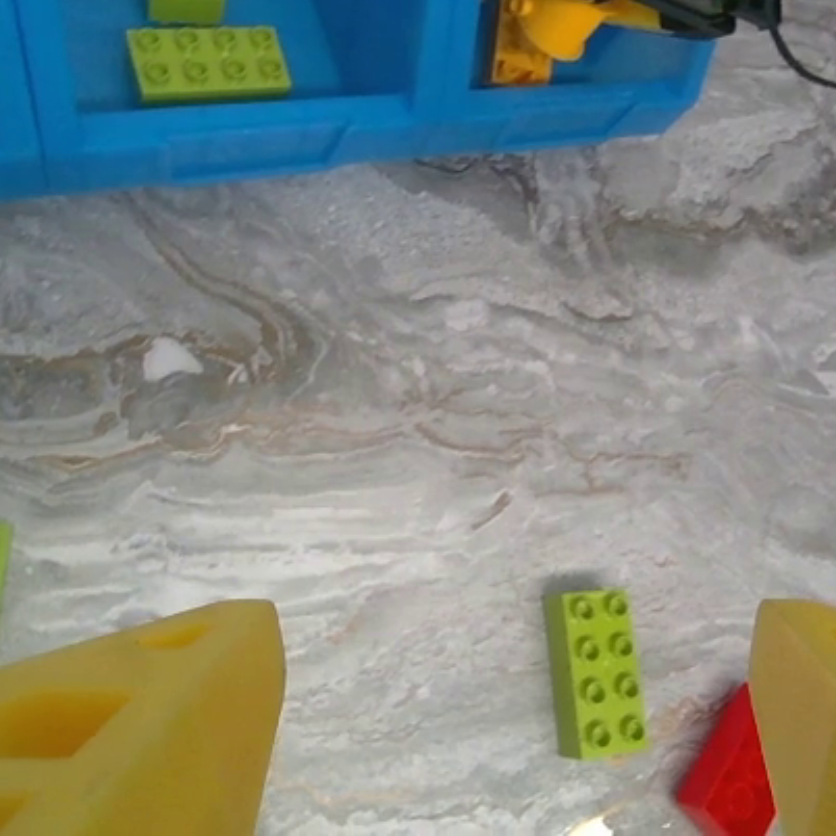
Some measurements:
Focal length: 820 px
Question: Can you tell me the distance from the gripper's fingers to the green brick seen at column 597, row 672 (cm)? Leave out the unit.
Answer: 26.2

Question: Can you tell me the distance from the gripper's fingers to the red brick seen at column 735, row 785 (cm)? Leave out the unit.
Answer: 30.2

